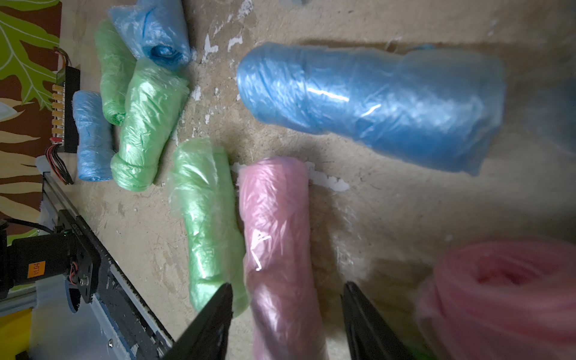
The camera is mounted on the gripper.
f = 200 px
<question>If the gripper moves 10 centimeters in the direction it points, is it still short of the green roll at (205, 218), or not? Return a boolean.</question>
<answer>False</answer>
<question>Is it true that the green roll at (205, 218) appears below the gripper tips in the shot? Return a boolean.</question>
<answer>False</answer>
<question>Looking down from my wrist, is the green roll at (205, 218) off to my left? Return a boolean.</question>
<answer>True</answer>
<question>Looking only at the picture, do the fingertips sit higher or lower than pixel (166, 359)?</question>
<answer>Higher</answer>
